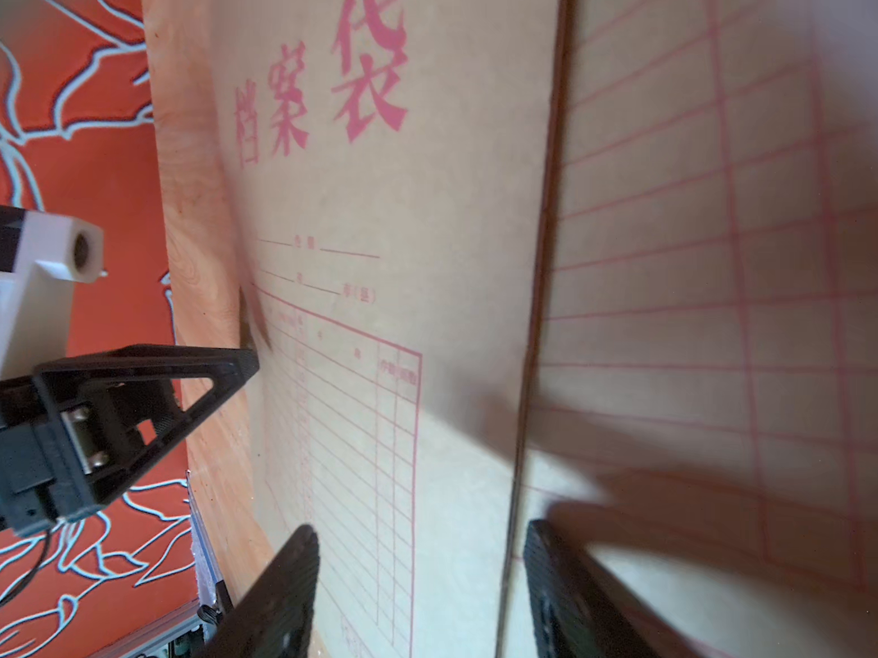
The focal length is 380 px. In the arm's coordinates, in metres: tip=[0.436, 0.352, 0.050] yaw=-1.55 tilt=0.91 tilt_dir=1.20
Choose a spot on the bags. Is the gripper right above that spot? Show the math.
Bags: pixel (514, 525)
Spot straight below the gripper: (475, 513)
Error right in the image ≈ 0.012 m
Error up in the image ≈ 0.003 m
Image right, in the arm's axes = (cos(yaw), sin(yaw)) = (cos(-1.55), sin(-1.55)) = (0.021, -1.000)
Image up, in the arm's axes = (-sin(yaw), cos(yaw)) = (1.000, 0.021)
Move = error right × image right + error up × image up = 0.012 × (0.021, -1.000) + 0.003 × (1.000, 0.021) = (0.003, -0.012) m
Goal = tip + move = (0.436, 0.352) + (0.003, -0.012) = (0.439, 0.340) m
Distance to move = √(0.003² + (-0.012)²) = 0.012 m
Lined up (within 0.02 m)? 0.012 < 0.02, so yes
